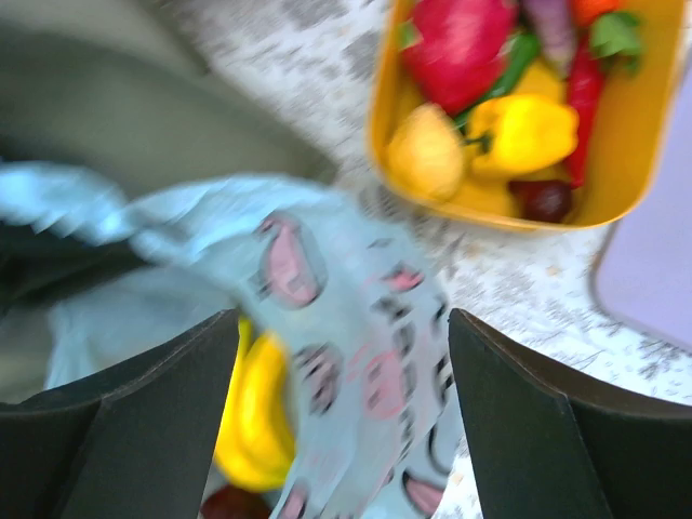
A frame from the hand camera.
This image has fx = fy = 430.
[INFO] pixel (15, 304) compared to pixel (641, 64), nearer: pixel (15, 304)
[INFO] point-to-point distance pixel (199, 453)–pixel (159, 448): 2.6 cm
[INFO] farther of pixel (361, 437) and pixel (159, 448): pixel (361, 437)
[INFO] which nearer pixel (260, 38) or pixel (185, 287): pixel (185, 287)
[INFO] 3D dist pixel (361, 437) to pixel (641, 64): 36.4 cm
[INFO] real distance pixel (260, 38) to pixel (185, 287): 33.7 cm
